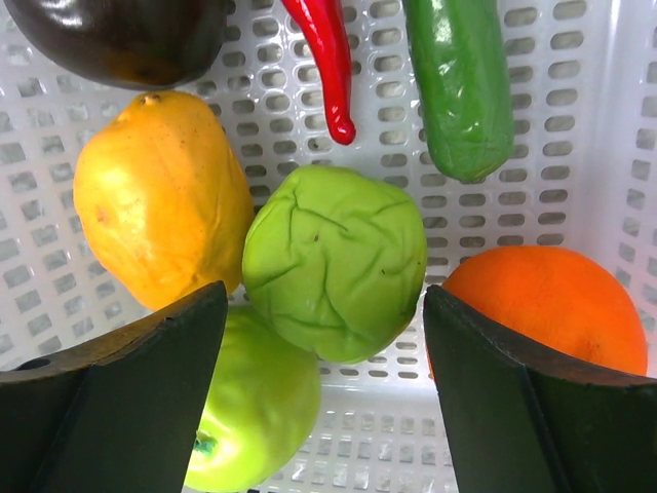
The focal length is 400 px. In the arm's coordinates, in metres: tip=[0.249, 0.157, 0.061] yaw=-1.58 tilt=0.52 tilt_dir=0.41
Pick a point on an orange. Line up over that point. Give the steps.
Orange: pixel (548, 293)
Spot straight below the gripper: (322, 294)
Offset right in the picture ≈ 0.076 m
Offset up in the picture ≈ 0.011 m
Picture right, in the arm's axes = (cos(yaw), sin(yaw)) = (cos(-1.58), sin(-1.58)) = (-0.009, -1.000)
Picture up, in the arm's axes = (-sin(yaw), cos(yaw)) = (1.000, -0.009)
Move = offset right × picture right + offset up × picture up = 0.076 × (-0.009, -1.000) + 0.011 × (1.000, -0.009) = (0.010, -0.076) m
New position = tip + move = (0.249, 0.157) + (0.010, -0.076) = (0.259, 0.081) m
Length of the move = √(0.010² + (-0.076)²) = 0.077 m
Lined up already (within 0.02 m)? 0.077 ≥ 0.02, so no
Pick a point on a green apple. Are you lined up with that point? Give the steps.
Green apple: pixel (261, 410)
Spot straight below the gripper: (322, 294)
Offset right in the picture ≈ -0.020 m
Offset up in the picture ≈ -0.044 m
Picture right, in the arm's axes = (cos(yaw), sin(yaw)) = (cos(-1.58), sin(-1.58)) = (-0.009, -1.000)
Picture up, in the arm's axes = (-sin(yaw), cos(yaw)) = (1.000, -0.009)
Move = offset right × picture right + offset up × picture up = -0.020 × (-0.009, -1.000) + (-0.044) × (1.000, -0.009) = (-0.044, 0.020) m
New position = tip + move = (0.249, 0.157) + (-0.044, 0.020) = (0.205, 0.177) m
Length of the move = √((-0.044)² + 0.020²) = 0.048 m
Lined up (within 0.02 m)? 0.048 ≥ 0.02, so no
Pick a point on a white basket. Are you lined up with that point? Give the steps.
White basket: pixel (573, 187)
Spot straight below the gripper: (322, 294)
Offset right in the picture ≈ 0.092 m
Offset up in the picture ≈ 0.034 m
Picture right, in the arm's axes = (cos(yaw), sin(yaw)) = (cos(-1.58), sin(-1.58)) = (-0.009, -1.000)
Picture up, in the arm's axes = (-sin(yaw), cos(yaw)) = (1.000, -0.009)
Move = offset right × picture right + offset up × picture up = 0.092 × (-0.009, -1.000) + 0.034 × (1.000, -0.009) = (0.033, -0.092) m
New position = tip + move = (0.249, 0.157) + (0.033, -0.092) = (0.282, 0.065) m
Length of the move = √(0.033² + (-0.092)²) = 0.098 m
Lined up (within 0.02 m)? 0.098 ≥ 0.02, so no
